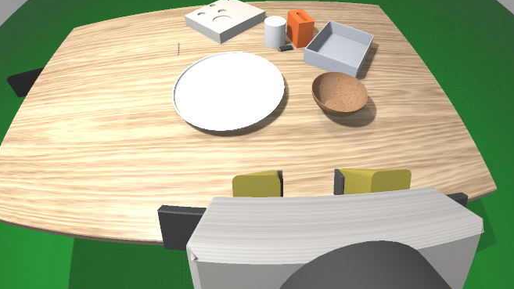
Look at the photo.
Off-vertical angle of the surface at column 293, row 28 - 0°
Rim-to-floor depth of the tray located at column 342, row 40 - 4 centimeters
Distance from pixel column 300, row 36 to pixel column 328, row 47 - 9 centimeters
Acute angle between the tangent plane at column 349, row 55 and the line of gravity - 90°
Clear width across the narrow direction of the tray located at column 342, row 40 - 13 centimeters
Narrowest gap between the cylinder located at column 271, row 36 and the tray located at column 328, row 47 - 7 centimeters
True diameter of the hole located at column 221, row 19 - 5 centimeters
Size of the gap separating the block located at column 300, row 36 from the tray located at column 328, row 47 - 1 centimeter
